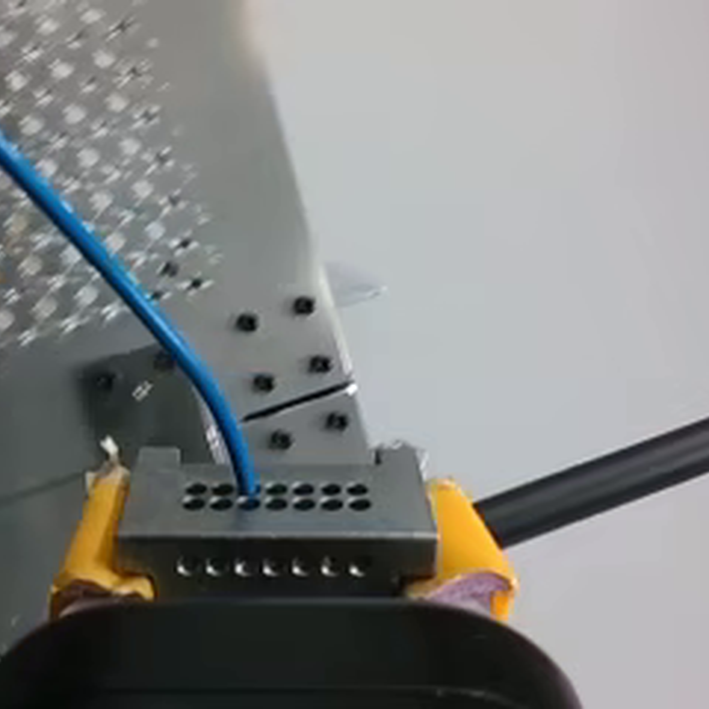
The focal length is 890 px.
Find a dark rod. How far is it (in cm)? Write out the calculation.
Pixel: (698, 444)
Edge pixels: (680, 429), (697, 473)
Apparent size = sqrt((697 - 680)^2 + (473 - 429)^2) = 47 px
True size ≈ 2.6 cm
Distance = focal length * true size / apparent size = 890 * 2.6 / 47 = 49.2 cm
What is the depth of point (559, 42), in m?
0.47
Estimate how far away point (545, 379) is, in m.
0.50
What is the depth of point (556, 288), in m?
0.49
